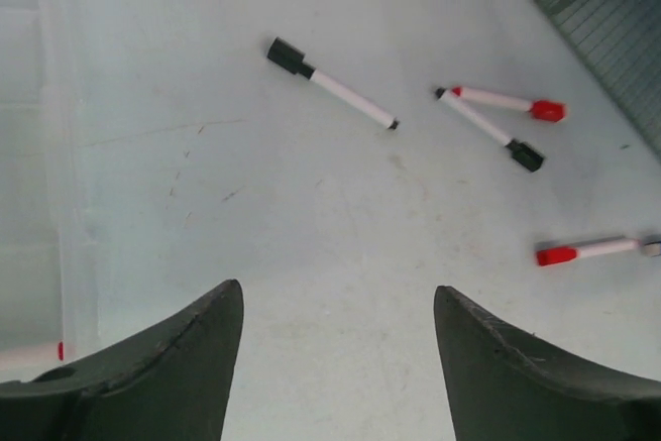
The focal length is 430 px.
TCP lateral offset to the red-capped marker at (545,110):
17 cm right
required lateral move for the black-capped white marker at (284,54):
Left
the black-capped white marker at (284,54) depth estimate:
30 cm
fingertips to the red-capped marker at (545,110) along approach axis:
23 cm
